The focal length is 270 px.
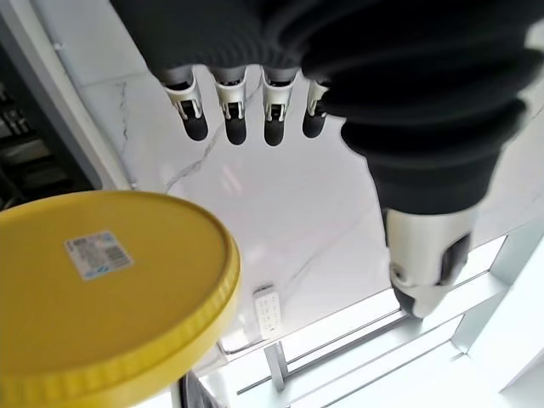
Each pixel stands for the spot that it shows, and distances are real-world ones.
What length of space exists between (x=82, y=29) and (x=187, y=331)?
0.407 meters

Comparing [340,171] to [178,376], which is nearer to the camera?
[178,376]

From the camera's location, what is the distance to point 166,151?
17.11 inches

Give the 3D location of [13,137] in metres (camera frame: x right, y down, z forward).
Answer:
(-0.228, -0.071, 0.228)

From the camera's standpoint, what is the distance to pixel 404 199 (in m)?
0.063

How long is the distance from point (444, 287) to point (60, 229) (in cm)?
22.0

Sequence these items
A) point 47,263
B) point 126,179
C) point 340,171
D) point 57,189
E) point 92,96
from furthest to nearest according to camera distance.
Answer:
point 340,171
point 126,179
point 92,96
point 57,189
point 47,263

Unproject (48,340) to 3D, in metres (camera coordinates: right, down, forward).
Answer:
(-0.096, 0.050, 0.111)

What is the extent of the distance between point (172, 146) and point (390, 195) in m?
0.436

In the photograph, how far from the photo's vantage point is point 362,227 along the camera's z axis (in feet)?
2.330

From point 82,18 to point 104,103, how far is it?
0.098 meters

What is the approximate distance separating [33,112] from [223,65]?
233 millimetres

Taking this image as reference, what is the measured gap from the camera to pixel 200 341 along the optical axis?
0.435ft

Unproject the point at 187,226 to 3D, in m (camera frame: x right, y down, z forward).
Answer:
(-0.069, 0.005, 0.203)

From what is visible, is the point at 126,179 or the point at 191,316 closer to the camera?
the point at 191,316

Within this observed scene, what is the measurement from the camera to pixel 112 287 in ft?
0.467

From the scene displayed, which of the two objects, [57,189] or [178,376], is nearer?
[178,376]

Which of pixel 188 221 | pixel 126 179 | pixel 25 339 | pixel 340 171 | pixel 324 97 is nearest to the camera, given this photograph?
pixel 324 97

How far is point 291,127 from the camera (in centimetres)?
50.0

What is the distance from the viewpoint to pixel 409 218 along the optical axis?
0.065 metres

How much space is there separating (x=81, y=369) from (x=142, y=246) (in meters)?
0.085

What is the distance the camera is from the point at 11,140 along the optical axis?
229 millimetres

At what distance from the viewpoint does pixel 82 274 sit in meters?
0.148
